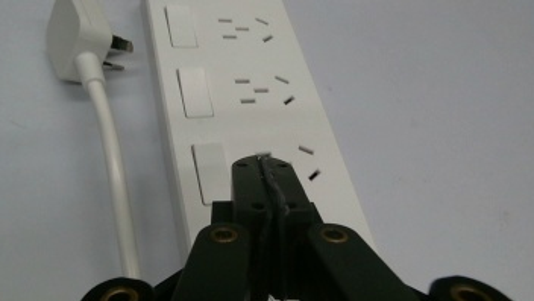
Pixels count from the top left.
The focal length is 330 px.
the switch @ (194, 93) grip opening	13 mm
lens-to-switch @ (194, 93) distance	162 mm
